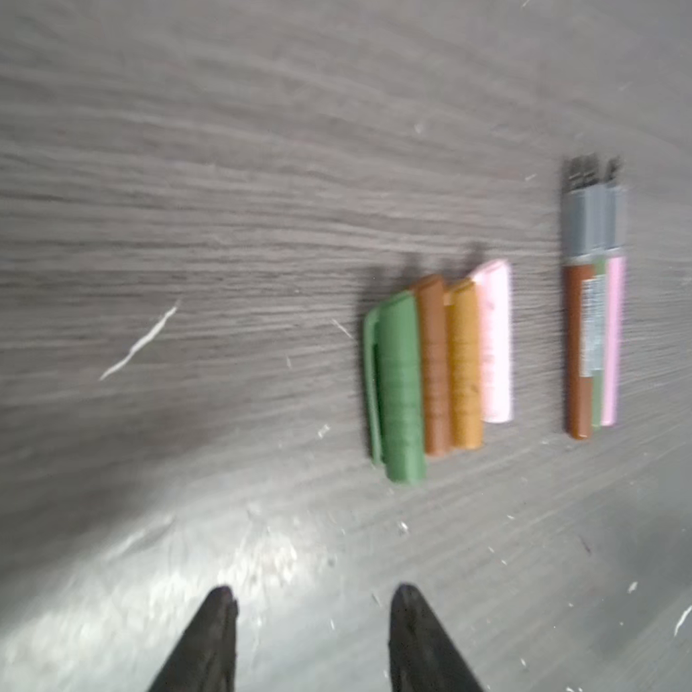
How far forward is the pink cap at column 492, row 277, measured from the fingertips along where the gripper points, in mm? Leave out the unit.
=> 100
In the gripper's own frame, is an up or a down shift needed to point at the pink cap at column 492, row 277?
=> up
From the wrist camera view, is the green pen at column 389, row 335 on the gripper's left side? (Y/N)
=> N
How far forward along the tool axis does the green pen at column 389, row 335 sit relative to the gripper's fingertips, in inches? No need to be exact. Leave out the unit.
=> 3
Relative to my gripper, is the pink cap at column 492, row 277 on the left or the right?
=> right
